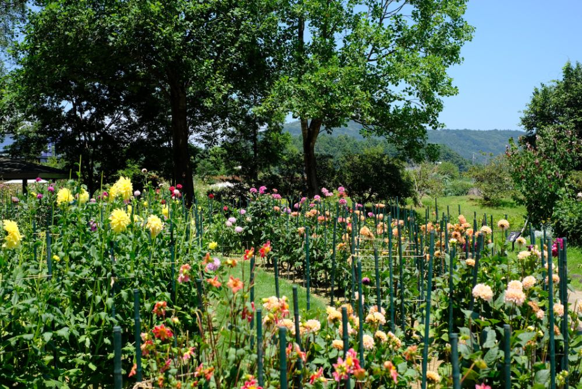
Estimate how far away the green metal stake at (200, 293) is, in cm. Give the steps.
Endpoints: (198, 278), (201, 311)
Real size ≈ 15.6 cm
Apparent size = √((201 − 198)² + (311 − 278)²) = 33 px
Focal length ≈ 500 px
Distance = focal length × real size / apparent size = 500 × 15.6 / 33 = 236.4 cm
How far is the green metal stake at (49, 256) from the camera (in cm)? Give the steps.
Endpoints: (48, 229), (49, 278)
Real size ≈ 28.5 cm
Apparent size = √((49 − 48)² + (278 − 229)²) = 49 px
Distance = focal length × real size / apparent size = 500 × 28.5 / 49 = 290.8 cm
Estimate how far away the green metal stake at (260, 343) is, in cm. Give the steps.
Endpoints: (259, 309), (260, 386)
Real size ≈ 32.4 cm
Apparent size = √((260 − 259)² + (386 − 309)²) = 77 px
Distance = focal length × real size / apparent size = 500 × 32.4 / 77 = 210.4 cm
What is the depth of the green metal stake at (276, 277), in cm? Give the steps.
Endpoints: (275, 256), (278, 298)
Real size ≈ 24.0 cm
Apparent size = √((278 − 275)² + (298 − 256)²) = 42 px
Distance = focal length × real size / apparent size = 500 × 24.0 / 42 = 285.7 cm
